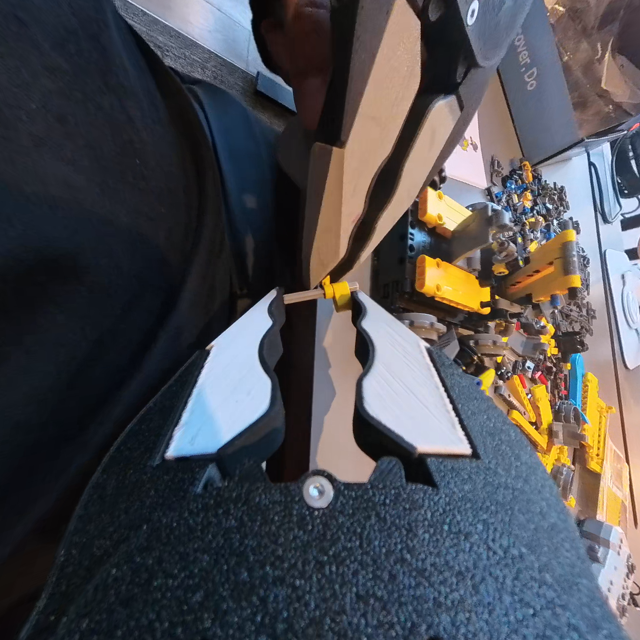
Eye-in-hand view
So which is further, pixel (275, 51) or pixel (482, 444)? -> It would be pixel (275, 51).
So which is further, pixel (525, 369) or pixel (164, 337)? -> It would be pixel (525, 369).
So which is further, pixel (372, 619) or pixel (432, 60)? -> It would be pixel (432, 60).
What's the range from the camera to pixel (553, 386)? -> It's 31.3 cm away.
